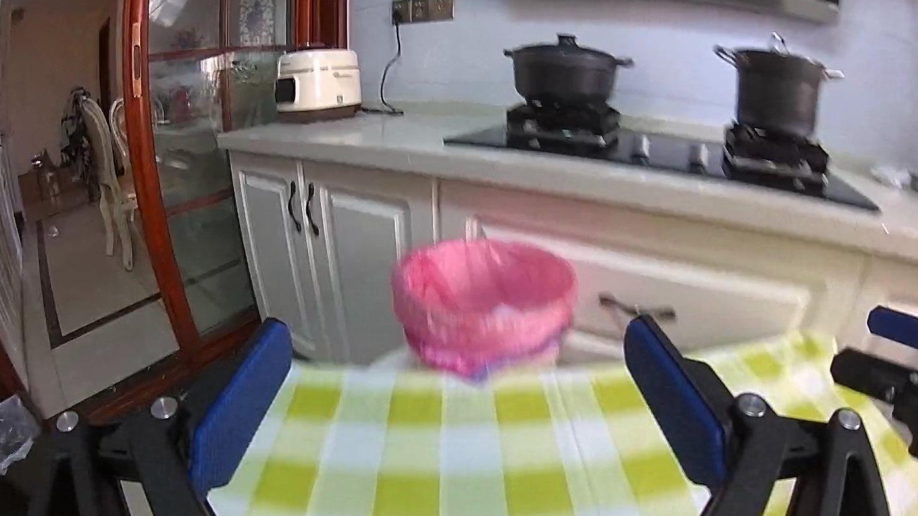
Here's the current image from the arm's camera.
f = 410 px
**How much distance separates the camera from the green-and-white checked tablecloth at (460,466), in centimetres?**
32.1 centimetres

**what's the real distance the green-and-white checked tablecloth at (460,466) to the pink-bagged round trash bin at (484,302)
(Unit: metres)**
0.358 metres

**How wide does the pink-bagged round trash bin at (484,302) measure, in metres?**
0.225 metres

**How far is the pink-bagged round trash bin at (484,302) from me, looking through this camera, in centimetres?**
66.7 centimetres

